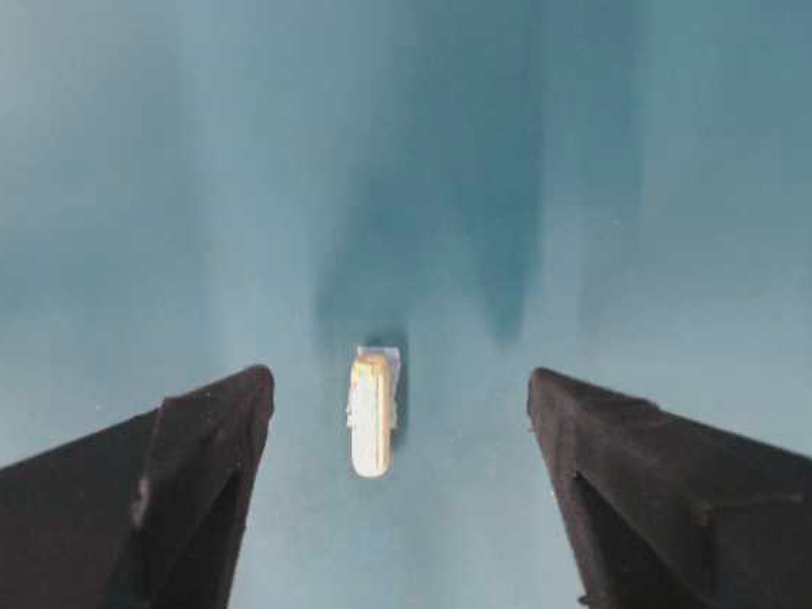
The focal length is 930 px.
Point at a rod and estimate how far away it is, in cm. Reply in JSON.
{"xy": [370, 415], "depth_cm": 15.8}
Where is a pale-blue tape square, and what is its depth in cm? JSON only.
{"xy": [388, 375], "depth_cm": 15.6}
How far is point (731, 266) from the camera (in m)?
0.158
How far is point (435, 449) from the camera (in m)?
0.168
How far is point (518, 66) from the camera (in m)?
0.146
